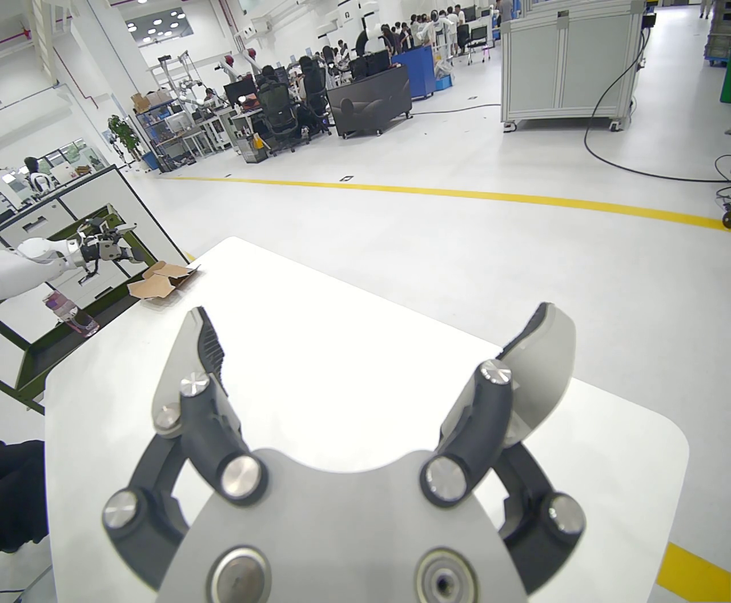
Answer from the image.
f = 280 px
<question>At what distance from the camera does the spot at (436, 127) appear? Give it in m. Just the number.</question>
<answer>3.31</answer>
<question>Which one is farther, camera-wise: the spot at (348, 347) or the spot at (635, 118)?</question>
<answer>spot at (635, 118)</answer>
<question>Estimate, in the real 3D scene, the distance from the spot at (436, 127) to the spot at (635, 118). Give it in m. Just the number.</question>
<answer>1.96</answer>
<question>Which sits in front relative to the camera, the spot at (605, 278) or the spot at (490, 497)?</question>
<answer>spot at (490, 497)</answer>
